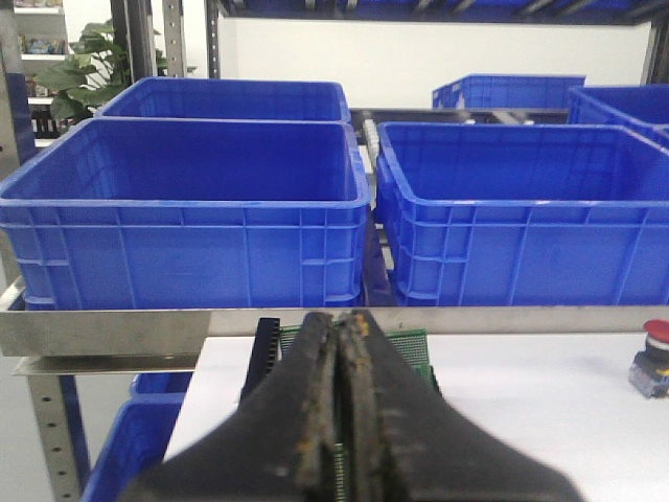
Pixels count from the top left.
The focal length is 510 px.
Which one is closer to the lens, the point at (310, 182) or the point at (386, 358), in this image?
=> The point at (386, 358) sits closer.
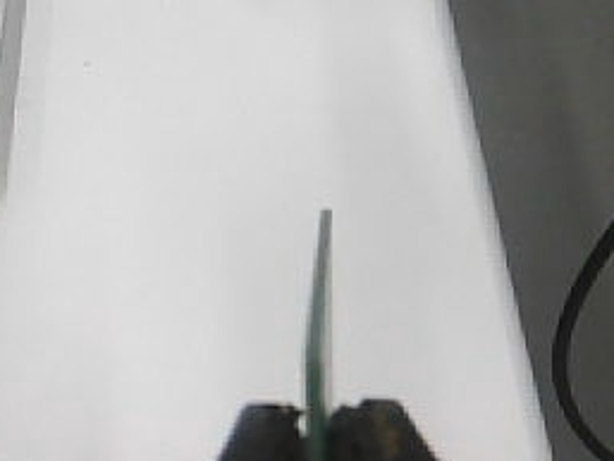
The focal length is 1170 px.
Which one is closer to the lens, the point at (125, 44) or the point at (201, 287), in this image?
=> The point at (201, 287) sits closer.
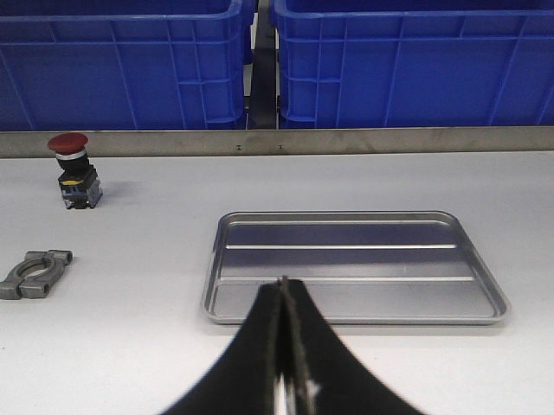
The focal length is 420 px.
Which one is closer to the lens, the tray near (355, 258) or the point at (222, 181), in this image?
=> The tray near (355, 258) sits closer.
